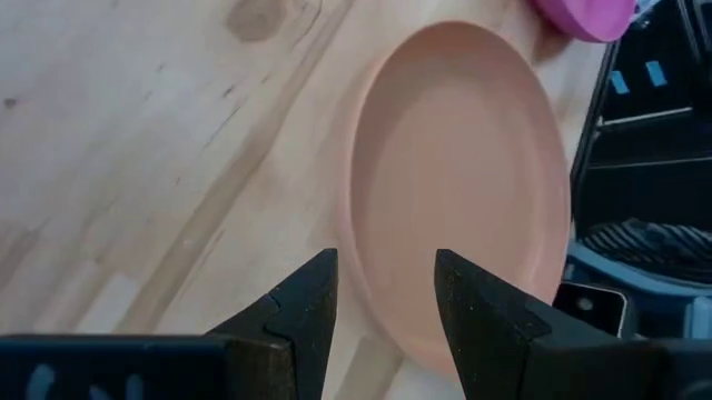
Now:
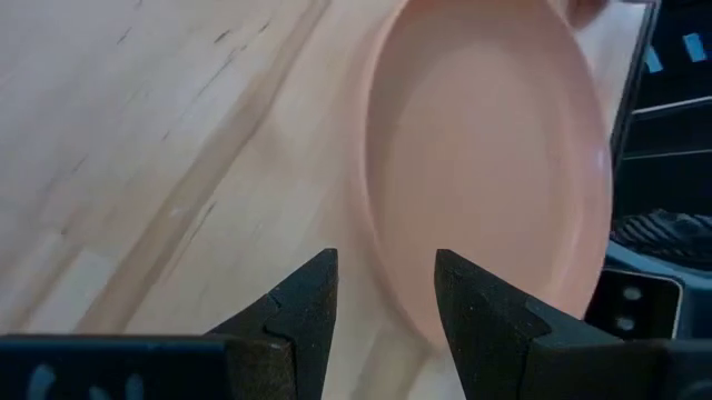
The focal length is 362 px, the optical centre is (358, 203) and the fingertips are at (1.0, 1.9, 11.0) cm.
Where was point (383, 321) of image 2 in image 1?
[364, 330]
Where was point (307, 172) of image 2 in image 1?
[300, 204]
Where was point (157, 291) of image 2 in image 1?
[173, 308]
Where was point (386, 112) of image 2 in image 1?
[370, 148]
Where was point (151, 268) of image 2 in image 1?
[169, 289]
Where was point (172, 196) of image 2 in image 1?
[187, 227]
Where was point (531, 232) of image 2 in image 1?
[498, 249]
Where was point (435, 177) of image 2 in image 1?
[412, 202]
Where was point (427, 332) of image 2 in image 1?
[401, 343]
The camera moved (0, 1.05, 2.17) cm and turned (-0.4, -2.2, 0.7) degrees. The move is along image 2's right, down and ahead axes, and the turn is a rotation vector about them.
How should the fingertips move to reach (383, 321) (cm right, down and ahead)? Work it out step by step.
Match in image 1: (364, 330)
Lens distortion: small
Without the rotation = (364, 330) rotated by (0.4, 2.2, -0.7) degrees = (379, 327)
Shift in y = 327 - 321 = 6 px, too small to triangulate
Estimated depth: about 14.8 cm
Right of the camera = (x - centre x) * depth / focal length = (383 - 358) * 14.8 / 362 = 1.0 cm
Down from the camera = (y - centre y) * depth / focal length = (321 - 203) * 14.8 / 362 = 4.8 cm
From the fingertips = (right, down, depth) - fingertips = (1.0, 4.8, 14.8) - (1.0, 1.9, 11.0) = (0.0, 2.9, 3.8) cm
Between the fingers? no
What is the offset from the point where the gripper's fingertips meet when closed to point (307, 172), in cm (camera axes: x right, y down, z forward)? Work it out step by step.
Match in image 1: (300, 204)
Lens distortion: small
Without the rotation = (300, 204) rotated by (0.4, 2.2, -0.7) degrees = (314, 202)
Shift in y = 202 - 172 = 30 px
Pixels from centre = 202 - 203 = -1 px
Depth = (focal length * move down - pixels from centre * move ahead) / shift = (362 * 1.05 - (-1) * 2.17) / 30 = (380.1 - (-2.17)) / 30 = 382.27 / 30 = 12.7 cm
Right of the camera = (x - centre x) * depth / focal length = (307 - 358) * 12.7 / 362 = -1.8 cm
Down from the camera = (y - centre y) * depth / focal length = (172 - 203) * 12.7 / 362 = -1.1 cm
From the fingertips = (right, down, depth) - fingertips = (-1.8, -1.1, 12.7) - (1.0, 1.9, 11.0) = (-2.8, -3.0, 1.7) cm
Between the fingers? no
